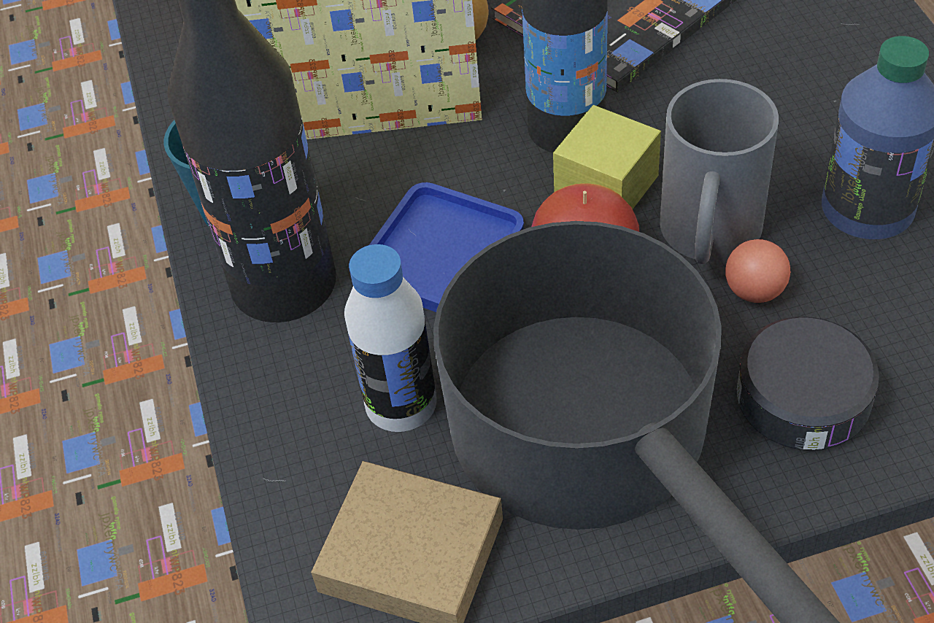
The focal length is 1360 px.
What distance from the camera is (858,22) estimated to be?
1.098 metres

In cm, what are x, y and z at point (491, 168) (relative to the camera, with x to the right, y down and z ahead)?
(1.8, -10.8, 102.3)

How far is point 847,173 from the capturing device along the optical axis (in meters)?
0.920

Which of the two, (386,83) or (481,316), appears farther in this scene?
(386,83)

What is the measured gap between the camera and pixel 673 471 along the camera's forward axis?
733 mm

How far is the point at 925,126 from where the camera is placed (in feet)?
2.877

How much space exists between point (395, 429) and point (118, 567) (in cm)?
115.1

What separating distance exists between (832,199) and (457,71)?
0.289m

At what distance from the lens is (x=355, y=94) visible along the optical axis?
1.024 m

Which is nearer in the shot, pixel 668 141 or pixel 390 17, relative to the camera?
pixel 668 141

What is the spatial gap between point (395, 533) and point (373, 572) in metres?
0.028

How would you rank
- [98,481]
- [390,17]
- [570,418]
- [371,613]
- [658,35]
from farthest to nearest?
[98,481] → [658,35] → [390,17] → [570,418] → [371,613]

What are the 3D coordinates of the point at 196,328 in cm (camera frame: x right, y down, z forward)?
(-18.9, 1.2, 94.6)

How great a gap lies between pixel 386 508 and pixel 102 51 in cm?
200.7

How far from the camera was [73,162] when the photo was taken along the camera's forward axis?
2.422 m

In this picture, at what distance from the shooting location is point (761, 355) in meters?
0.855

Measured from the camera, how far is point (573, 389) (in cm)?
88.6
